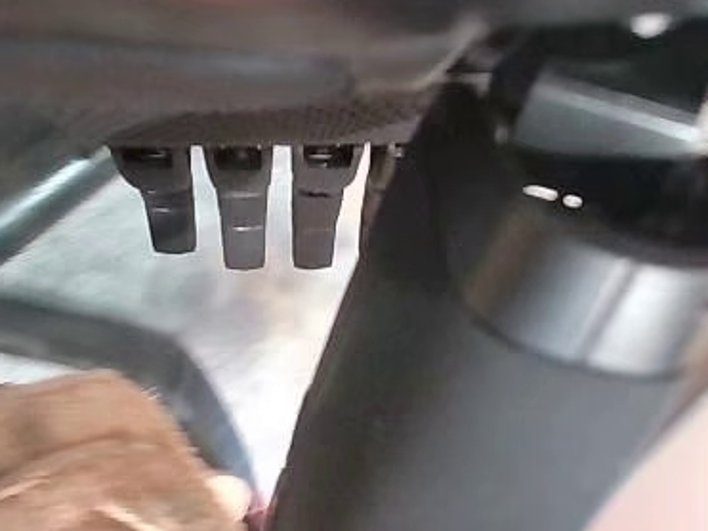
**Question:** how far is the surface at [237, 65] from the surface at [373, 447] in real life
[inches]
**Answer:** Roughly 1.7 in in a straight line.

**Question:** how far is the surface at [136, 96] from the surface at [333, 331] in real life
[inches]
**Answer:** Roughly 1.5 in in a straight line.

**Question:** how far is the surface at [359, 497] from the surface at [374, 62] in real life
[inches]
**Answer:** Roughly 1.9 in in a straight line.

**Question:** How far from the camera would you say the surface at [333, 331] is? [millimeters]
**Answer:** Looks like 75 mm.

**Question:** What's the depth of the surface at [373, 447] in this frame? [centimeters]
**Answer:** I'd estimate 6.7 cm.

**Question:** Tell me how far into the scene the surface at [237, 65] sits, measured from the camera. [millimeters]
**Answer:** Looks like 57 mm.

